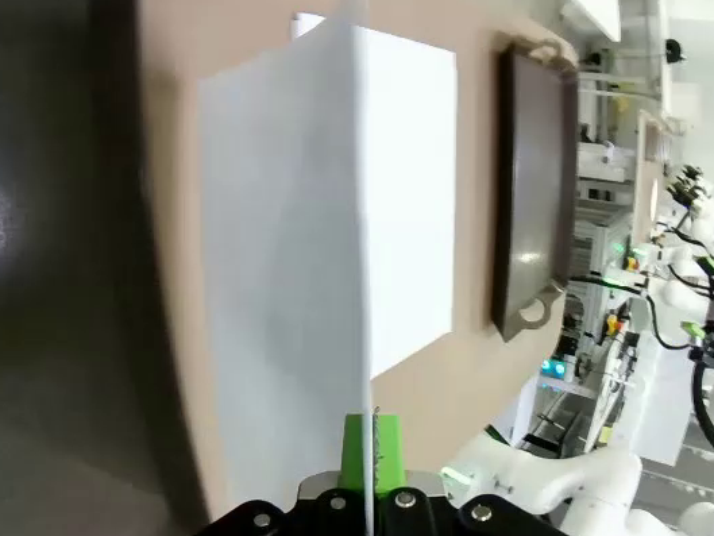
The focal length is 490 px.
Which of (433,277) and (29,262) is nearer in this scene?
(29,262)

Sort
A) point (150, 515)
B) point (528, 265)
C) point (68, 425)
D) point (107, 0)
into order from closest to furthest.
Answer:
point (107, 0), point (68, 425), point (150, 515), point (528, 265)

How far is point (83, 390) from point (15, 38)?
0.600ft

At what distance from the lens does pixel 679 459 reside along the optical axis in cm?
399.3

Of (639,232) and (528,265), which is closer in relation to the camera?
(528,265)

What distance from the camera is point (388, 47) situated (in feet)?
1.237

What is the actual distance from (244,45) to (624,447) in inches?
35.82

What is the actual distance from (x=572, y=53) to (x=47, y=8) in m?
0.842

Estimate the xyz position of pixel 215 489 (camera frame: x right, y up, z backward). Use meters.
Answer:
(-0.102, -0.158, -0.315)

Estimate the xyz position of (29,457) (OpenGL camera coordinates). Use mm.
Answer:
(-174, -98, -203)

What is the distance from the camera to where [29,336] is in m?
0.200

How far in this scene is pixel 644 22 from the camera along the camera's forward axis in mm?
2827

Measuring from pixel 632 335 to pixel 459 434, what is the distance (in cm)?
194.2

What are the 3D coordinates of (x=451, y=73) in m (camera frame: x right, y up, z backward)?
(0.095, 0.196, -0.459)

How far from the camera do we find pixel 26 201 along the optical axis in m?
0.191

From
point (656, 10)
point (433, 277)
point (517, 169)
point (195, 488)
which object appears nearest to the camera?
point (195, 488)

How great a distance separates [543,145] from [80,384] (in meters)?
0.654

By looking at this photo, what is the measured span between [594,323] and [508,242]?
181.6 cm

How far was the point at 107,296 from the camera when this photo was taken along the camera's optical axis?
230mm

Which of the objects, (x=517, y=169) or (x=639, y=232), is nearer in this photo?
(x=517, y=169)

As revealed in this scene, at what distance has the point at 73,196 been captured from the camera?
0.208 m

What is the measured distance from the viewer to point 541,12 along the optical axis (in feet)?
9.222

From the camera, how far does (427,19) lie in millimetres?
413
